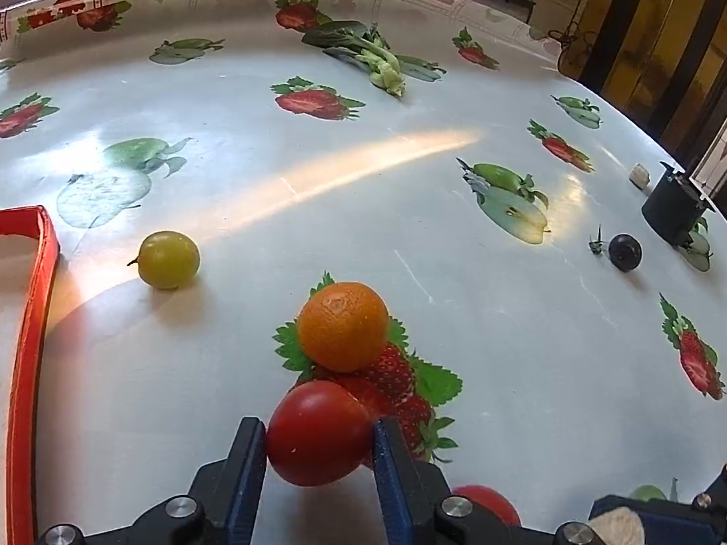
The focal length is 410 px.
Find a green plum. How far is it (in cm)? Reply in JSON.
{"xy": [168, 260], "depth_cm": 16.5}
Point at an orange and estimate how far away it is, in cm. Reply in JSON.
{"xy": [343, 326], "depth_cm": 15.0}
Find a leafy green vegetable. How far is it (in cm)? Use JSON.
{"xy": [365, 50], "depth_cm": 36.7}
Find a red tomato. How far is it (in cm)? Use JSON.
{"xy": [316, 434], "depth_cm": 11.3}
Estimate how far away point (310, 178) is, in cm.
24.0
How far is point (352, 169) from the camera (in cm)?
25.2
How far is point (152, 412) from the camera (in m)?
0.14
